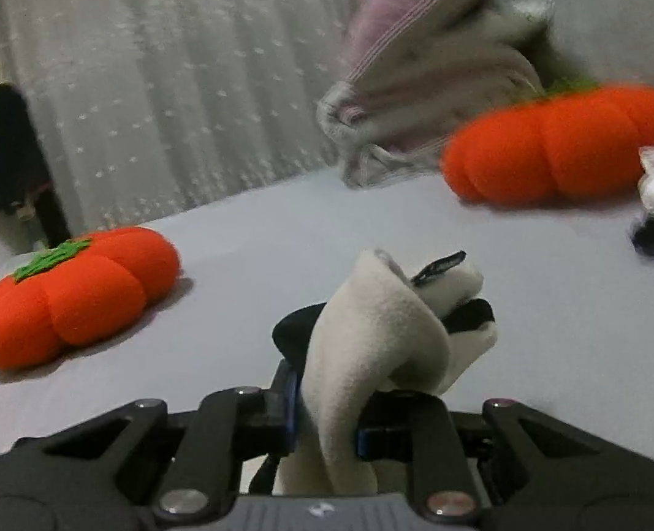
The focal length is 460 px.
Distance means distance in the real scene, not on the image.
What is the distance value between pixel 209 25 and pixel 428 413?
2591 millimetres

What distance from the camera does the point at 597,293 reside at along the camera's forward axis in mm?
325

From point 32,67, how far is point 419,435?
3066 mm

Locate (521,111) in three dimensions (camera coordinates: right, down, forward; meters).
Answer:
(0.265, -0.208, 0.556)

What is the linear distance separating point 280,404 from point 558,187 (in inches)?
20.51

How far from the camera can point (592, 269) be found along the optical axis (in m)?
0.361

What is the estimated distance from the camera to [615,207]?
463 millimetres

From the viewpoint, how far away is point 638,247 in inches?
14.14

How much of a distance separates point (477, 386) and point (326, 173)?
4.088 feet

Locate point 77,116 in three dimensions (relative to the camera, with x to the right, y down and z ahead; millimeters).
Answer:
(-1472, -883, 2315)

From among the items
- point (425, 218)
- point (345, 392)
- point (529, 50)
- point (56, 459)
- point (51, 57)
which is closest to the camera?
point (56, 459)

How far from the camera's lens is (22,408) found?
409mm

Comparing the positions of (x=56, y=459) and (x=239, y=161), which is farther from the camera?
(x=239, y=161)

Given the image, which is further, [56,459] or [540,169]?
[540,169]

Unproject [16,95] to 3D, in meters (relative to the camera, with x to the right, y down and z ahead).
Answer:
(-1.872, -1.025, 2.162)

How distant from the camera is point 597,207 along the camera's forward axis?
18.90 inches

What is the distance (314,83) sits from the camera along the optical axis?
233.5cm

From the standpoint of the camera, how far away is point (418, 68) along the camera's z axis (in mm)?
930

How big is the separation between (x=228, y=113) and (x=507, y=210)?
2.084 m

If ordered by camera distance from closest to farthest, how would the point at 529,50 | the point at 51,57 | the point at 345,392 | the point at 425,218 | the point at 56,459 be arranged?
1. the point at 56,459
2. the point at 345,392
3. the point at 425,218
4. the point at 529,50
5. the point at 51,57

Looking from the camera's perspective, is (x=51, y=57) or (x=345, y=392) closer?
(x=345, y=392)

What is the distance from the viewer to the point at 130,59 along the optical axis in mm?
2241

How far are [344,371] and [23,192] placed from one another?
2.731m
